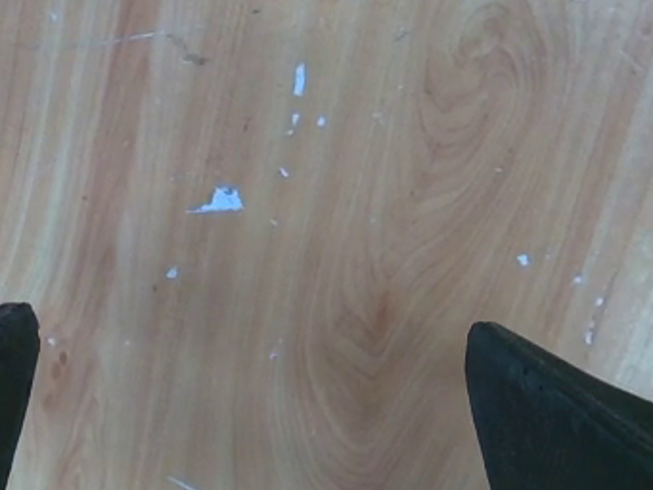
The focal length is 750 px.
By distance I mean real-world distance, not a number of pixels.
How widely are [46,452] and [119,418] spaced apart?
3.2 cm

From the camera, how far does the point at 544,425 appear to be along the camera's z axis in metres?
0.11

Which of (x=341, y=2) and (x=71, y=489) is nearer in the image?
(x=341, y=2)

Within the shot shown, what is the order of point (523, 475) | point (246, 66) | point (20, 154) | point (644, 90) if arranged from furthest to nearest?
point (20, 154), point (246, 66), point (644, 90), point (523, 475)

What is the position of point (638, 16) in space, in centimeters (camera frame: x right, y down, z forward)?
(7.7, -5.7, 19.1)

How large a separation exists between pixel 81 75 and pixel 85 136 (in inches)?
0.76

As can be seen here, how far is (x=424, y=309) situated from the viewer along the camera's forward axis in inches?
8.37

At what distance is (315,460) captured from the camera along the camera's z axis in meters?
0.23

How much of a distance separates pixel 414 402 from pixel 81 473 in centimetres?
11.6

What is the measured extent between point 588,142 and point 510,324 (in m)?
0.05

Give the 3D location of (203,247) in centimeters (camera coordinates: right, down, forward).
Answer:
(-3.8, 0.1, 22.6)

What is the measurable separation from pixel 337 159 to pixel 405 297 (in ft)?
0.14

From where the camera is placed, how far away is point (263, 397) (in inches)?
8.94

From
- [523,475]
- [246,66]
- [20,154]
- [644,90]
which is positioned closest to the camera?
[523,475]

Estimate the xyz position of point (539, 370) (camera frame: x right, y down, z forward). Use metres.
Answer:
(0.032, 0.019, 0.117)

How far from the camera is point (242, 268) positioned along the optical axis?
0.733 ft

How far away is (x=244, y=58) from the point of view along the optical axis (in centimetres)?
21.6

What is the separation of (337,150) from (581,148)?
0.06 meters

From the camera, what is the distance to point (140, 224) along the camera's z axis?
0.753 feet

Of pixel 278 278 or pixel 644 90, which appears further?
pixel 278 278

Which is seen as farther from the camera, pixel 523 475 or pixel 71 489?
pixel 71 489

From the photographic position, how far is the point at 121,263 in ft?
0.76

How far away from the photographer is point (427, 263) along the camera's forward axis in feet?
0.69
